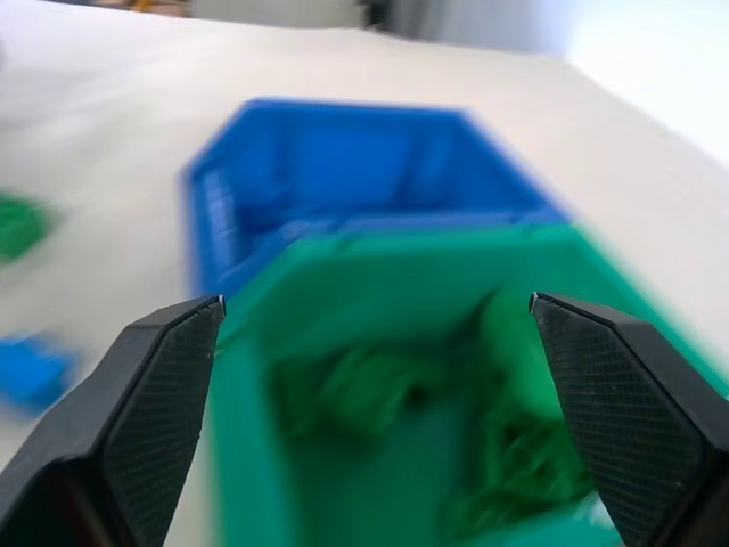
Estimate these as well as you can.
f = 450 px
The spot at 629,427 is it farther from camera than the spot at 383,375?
no
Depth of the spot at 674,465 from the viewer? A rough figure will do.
6 centimetres
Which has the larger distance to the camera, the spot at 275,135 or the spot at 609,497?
the spot at 275,135
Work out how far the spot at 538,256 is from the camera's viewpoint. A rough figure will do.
21 centimetres
